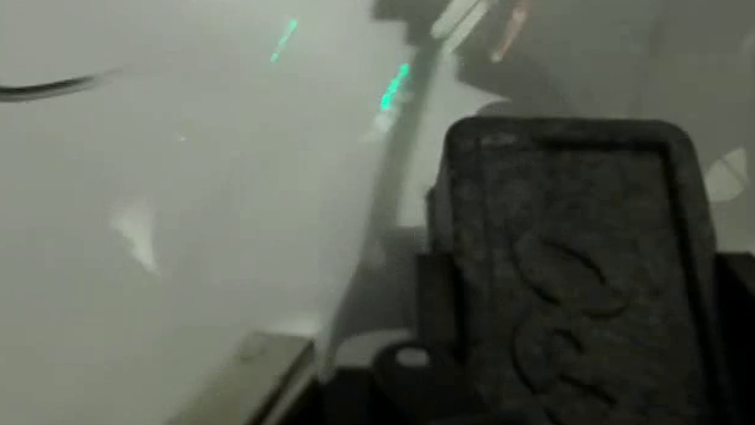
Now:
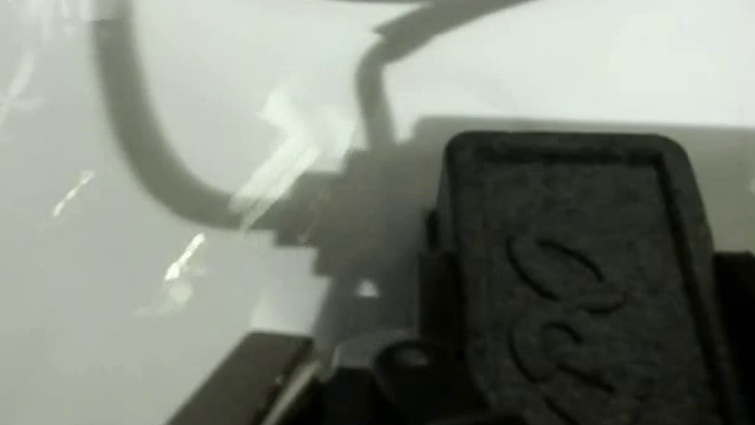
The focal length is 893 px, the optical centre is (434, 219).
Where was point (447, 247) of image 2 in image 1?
on the gripper
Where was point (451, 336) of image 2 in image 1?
on the gripper
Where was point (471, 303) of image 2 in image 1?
on the gripper
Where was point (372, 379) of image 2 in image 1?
on the gripper
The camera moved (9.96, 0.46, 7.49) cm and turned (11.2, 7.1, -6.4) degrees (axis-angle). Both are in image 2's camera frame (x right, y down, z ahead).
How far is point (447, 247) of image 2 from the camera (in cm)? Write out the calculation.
In image 1: it moves with the camera, so can't triangulate
Depth: about 16.4 cm
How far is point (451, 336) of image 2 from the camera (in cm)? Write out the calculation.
In image 1: it moves with the camera, so can't triangulate
Depth: about 13.3 cm
